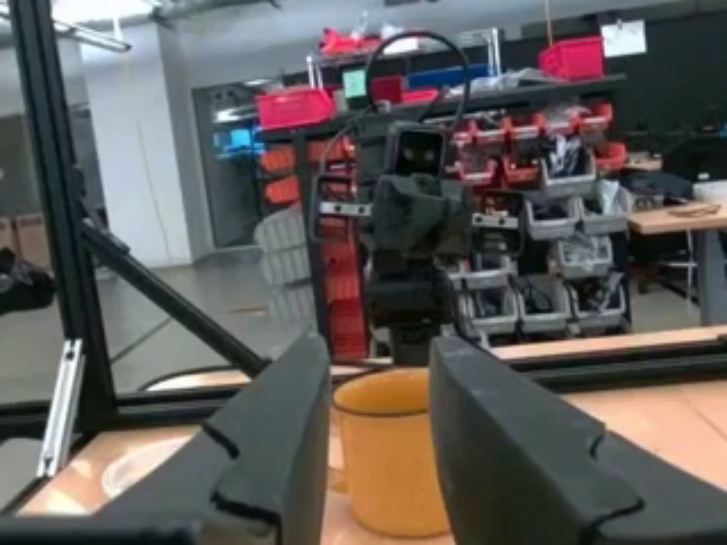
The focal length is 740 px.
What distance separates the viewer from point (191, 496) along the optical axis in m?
0.061

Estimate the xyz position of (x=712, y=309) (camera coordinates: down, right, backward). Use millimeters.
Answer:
(128, 1214, -2686)

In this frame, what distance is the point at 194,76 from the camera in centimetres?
552.1

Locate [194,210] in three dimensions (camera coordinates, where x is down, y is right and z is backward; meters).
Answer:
(-0.484, -1.315, -5.590)

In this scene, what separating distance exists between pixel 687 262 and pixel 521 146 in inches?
73.62

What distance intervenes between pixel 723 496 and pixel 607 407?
0.700 m

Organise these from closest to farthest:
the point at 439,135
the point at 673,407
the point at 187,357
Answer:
1. the point at 439,135
2. the point at 673,407
3. the point at 187,357

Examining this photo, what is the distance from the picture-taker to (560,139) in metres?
2.306

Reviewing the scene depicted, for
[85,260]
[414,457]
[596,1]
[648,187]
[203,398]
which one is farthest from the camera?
[596,1]

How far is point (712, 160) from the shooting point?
12.519 ft

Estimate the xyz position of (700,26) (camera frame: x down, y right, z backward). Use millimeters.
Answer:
(-1482, 2012, -4507)

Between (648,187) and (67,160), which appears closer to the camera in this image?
(67,160)

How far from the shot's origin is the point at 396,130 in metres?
0.642

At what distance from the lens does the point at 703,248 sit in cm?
263.4

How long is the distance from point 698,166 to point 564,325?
1.916 metres

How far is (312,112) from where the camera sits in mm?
2682

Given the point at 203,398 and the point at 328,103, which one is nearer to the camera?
the point at 203,398

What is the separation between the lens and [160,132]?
554.7cm

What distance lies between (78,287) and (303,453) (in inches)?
29.53

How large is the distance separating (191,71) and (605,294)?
4103mm

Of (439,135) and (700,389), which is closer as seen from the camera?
(439,135)

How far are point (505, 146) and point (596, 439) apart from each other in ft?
7.734

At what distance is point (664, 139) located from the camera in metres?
4.064
